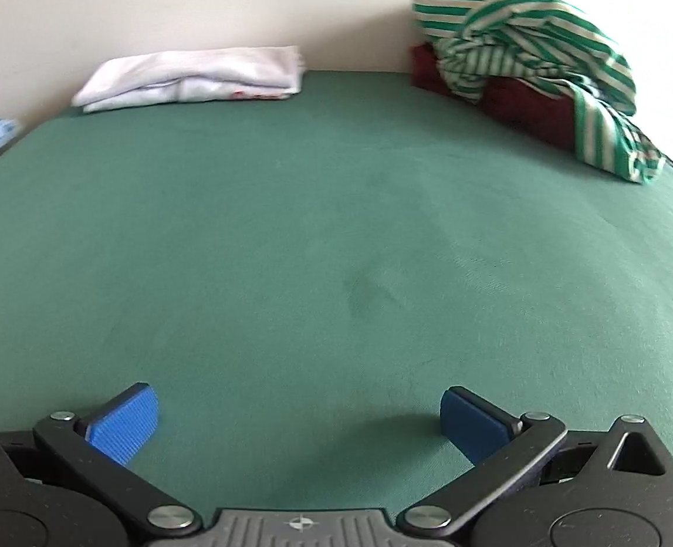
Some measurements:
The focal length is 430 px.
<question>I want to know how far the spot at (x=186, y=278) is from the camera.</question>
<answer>It's about 20.7 cm away.</answer>
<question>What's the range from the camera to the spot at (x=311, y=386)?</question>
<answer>The spot at (x=311, y=386) sits about 16.1 cm away.</answer>
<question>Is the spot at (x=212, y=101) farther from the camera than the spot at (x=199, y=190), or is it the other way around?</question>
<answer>The spot at (x=212, y=101) is the more distant one.</answer>
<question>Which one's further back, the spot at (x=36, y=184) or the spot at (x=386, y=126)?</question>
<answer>The spot at (x=386, y=126) is further.</answer>
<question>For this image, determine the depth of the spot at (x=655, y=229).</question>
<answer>Somewhere near 27.8 cm.</answer>
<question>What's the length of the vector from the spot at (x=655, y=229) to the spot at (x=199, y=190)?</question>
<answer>Looks like 34.5 cm.</answer>
